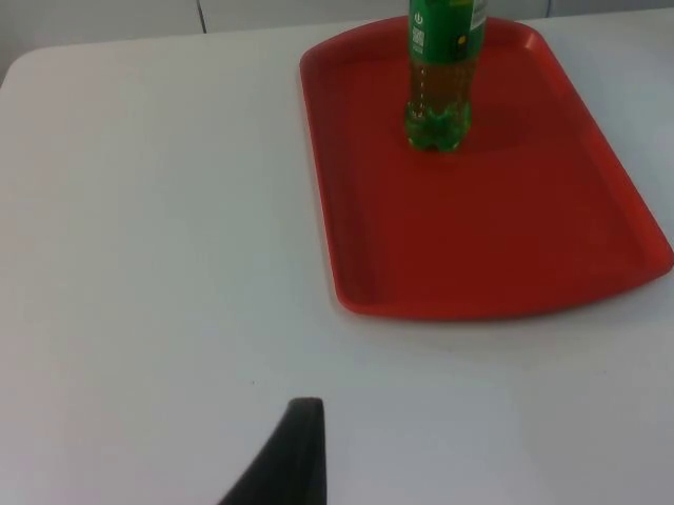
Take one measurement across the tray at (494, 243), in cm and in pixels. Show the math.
Physical size ≈ 25.8 cm
Edge pixels: (319, 189), (608, 143)
Size in the image = sqrt((608 - 319)^2 + (189 - 143)^2) = 293 px
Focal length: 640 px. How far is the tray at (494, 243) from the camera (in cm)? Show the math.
Distance from the camera = focal length * physical size / size in the image = 640 * 25.8 / 293 = 56.4 cm
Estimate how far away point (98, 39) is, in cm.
72.1
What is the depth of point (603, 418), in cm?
41.9
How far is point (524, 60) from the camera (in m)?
0.672
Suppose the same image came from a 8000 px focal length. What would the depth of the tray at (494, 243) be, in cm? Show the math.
Distance from the camera = focal length * physical size / size in the image = 8000 * 25.8 / 293 = 704.4 cm
